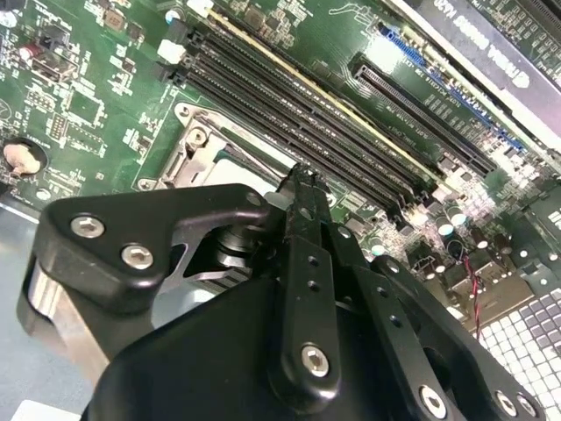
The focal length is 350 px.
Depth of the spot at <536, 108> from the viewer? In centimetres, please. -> The depth is 9.8 cm.
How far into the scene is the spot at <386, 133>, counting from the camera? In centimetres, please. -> 17.8 cm or so.
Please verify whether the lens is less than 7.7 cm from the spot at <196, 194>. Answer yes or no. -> no
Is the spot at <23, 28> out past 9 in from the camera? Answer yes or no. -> no
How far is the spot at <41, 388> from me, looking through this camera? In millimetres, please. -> 168 mm from the camera.
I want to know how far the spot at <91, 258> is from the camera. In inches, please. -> Approximately 2.5 in.
